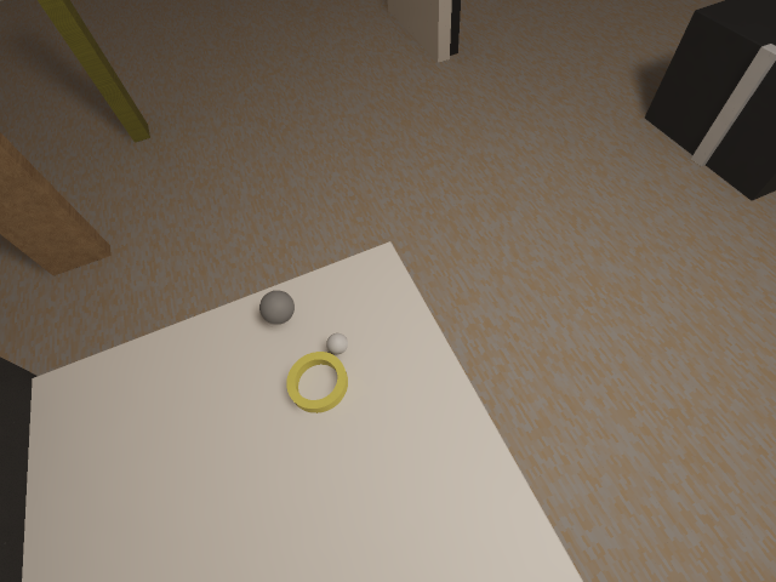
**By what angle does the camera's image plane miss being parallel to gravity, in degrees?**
Approx. 57 degrees.

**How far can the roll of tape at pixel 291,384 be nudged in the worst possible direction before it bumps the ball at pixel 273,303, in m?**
Approx. 0.08 meters.

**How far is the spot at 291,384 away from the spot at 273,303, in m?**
Approx. 0.16 meters.

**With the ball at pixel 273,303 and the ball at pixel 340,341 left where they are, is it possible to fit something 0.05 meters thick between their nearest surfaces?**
Yes.

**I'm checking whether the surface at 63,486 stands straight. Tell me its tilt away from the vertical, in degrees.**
Approx. 90 degrees.

